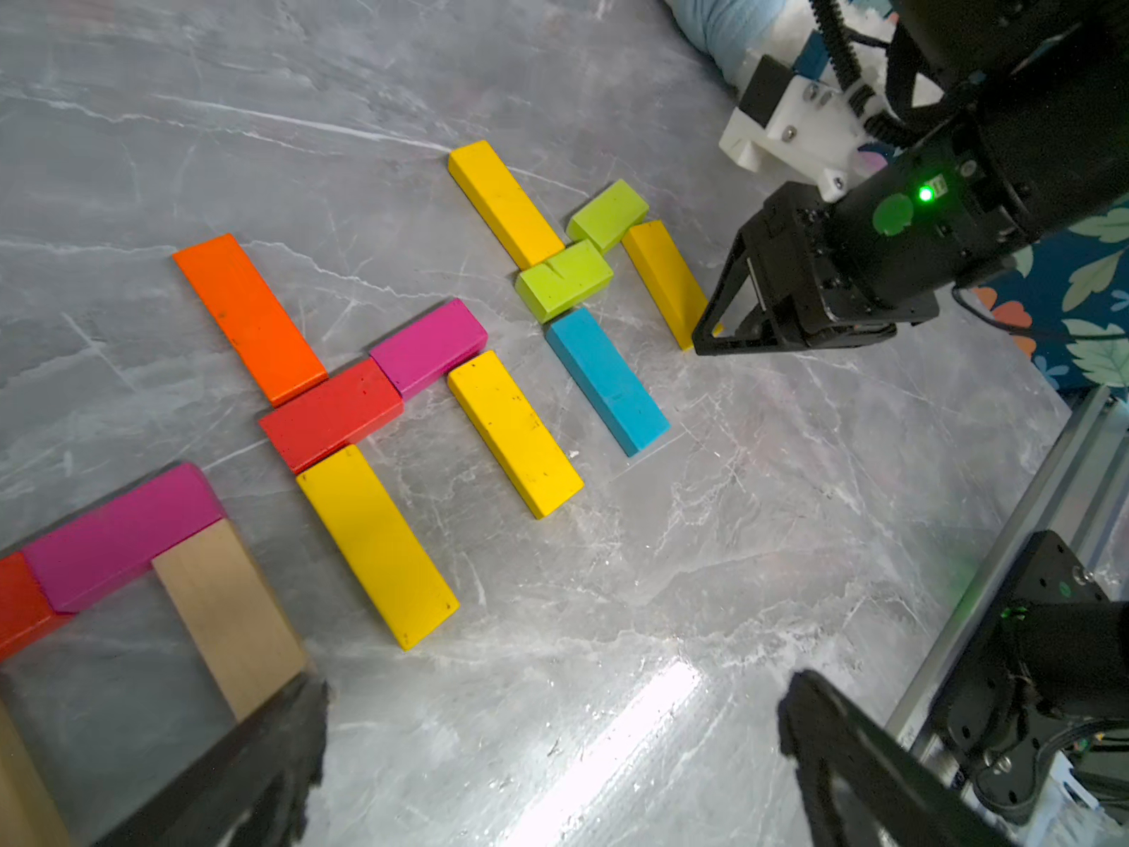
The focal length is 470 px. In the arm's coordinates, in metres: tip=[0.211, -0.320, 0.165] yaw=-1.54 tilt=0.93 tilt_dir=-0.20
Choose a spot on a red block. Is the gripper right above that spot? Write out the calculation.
Red block: pixel (322, 421)
Where the gripper would land: (473, 672)
Gap right in the picture: about -0.084 m
Gap up in the picture: about 0.104 m
Picture right, in the arm's axes = (cos(yaw), sin(yaw)) = (cos(-1.54), sin(-1.54)) = (0.031, -1.000)
Picture up, in the arm's axes = (-sin(yaw), cos(yaw)) = (1.000, 0.031)
Move = gap right * picture right + gap up * picture up = -0.084 * (0.031, -1.000) + 0.104 * (1.000, 0.031) = (0.101, 0.087) m
Target = tip + move = (0.211, -0.320) + (0.101, 0.087) = (0.312, -0.233) m
Length of the move = sqrt(0.101^2 + 0.087^2) = 0.133 m
Lined up (within 0.02 m)? 0.133 >= 0.02, so no
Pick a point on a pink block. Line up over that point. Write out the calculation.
Pink block: pixel (97, 554)
Where the gripper would land: (473, 672)
Gap right in the picture: about -0.155 m
Gap up in the picture: about 0.041 m
Picture right, in the arm's axes = (cos(yaw), sin(yaw)) = (cos(-1.54), sin(-1.54)) = (0.031, -1.000)
Picture up, in the arm's axes = (-sin(yaw), cos(yaw)) = (1.000, 0.031)
Move = gap right * picture right + gap up * picture up = -0.155 * (0.031, -1.000) + 0.041 * (1.000, 0.031) = (0.036, 0.156) m
Target = tip + move = (0.211, -0.320) + (0.036, 0.156) = (0.247, -0.164) m
Length of the move = sqrt(0.036^2 + 0.156^2) = 0.160 m
Lined up before moving (within 0.02 m)? 0.160 >= 0.02, so no
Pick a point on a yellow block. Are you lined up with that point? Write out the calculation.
Yellow block: pixel (520, 442)
Where the gripper would land: (473, 672)
Gap right in the picture: about 0.014 m
Gap up in the picture: about 0.106 m
Picture right, in the arm's axes = (cos(yaw), sin(yaw)) = (cos(-1.54), sin(-1.54)) = (0.031, -1.000)
Picture up, in the arm's axes = (-sin(yaw), cos(yaw)) = (1.000, 0.031)
Move = gap right * picture right + gap up * picture up = 0.014 * (0.031, -1.000) + 0.106 * (1.000, 0.031) = (0.106, -0.011) m
Target = tip + move = (0.211, -0.320) + (0.106, -0.011) = (0.317, -0.331) m
Length of the move = sqrt(0.106^2 + (-0.011)^2) = 0.107 m
Lined up (within 0.02 m)? 0.107 >= 0.02, so no
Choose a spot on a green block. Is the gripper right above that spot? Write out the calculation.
Green block: pixel (619, 207)
Where the gripper would land: (473, 672)
Gap right in the picture: about 0.077 m
Gap up in the picture: about 0.279 m
Picture right, in the arm's axes = (cos(yaw), sin(yaw)) = (cos(-1.54), sin(-1.54)) = (0.031, -1.000)
Picture up, in the arm's axes = (-sin(yaw), cos(yaw)) = (1.000, 0.031)
Move = gap right * picture right + gap up * picture up = 0.077 * (0.031, -1.000) + 0.279 * (1.000, 0.031) = (0.281, -0.068) m
Target = tip + move = (0.211, -0.320) + (0.281, -0.068) = (0.492, -0.388) m
Length of the move = sqrt(0.281^2 + (-0.068)^2) = 0.289 m
Lined up (within 0.02 m)? 0.289 >= 0.02, so no
